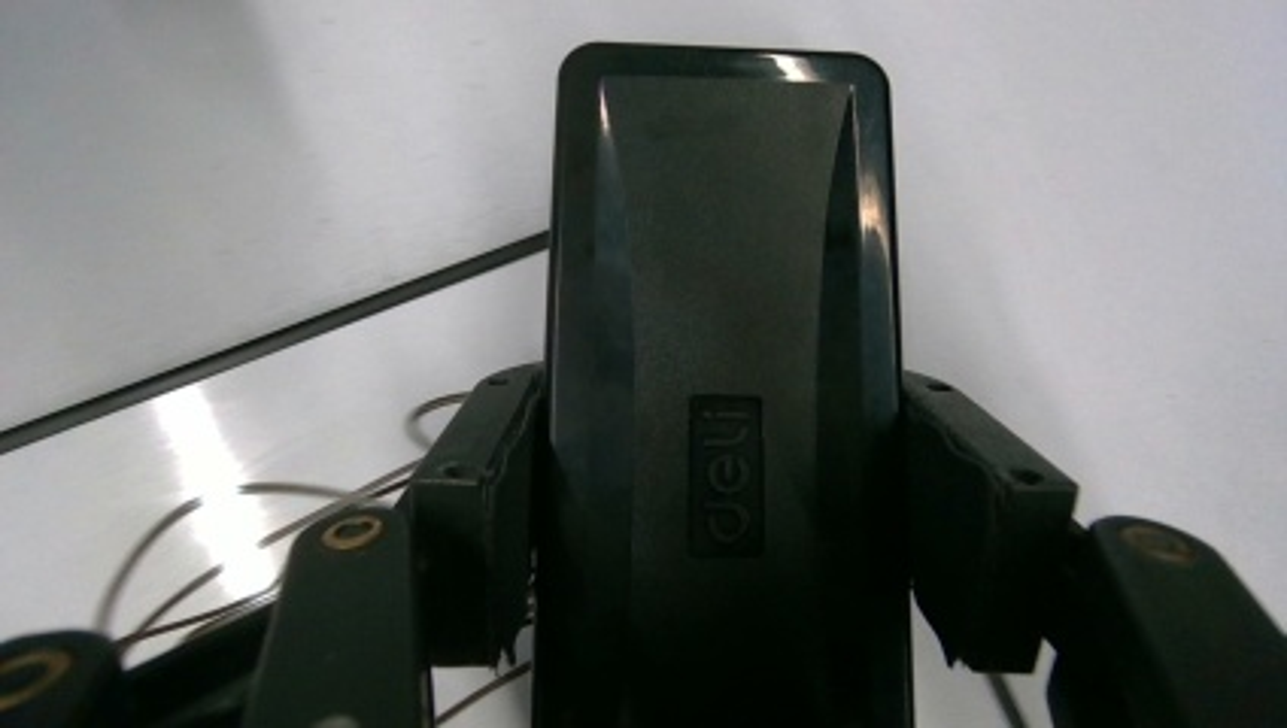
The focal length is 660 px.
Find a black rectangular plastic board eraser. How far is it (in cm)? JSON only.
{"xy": [720, 568], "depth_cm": 7.6}
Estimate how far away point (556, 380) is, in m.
0.079
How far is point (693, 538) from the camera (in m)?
0.076
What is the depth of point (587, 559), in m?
0.076
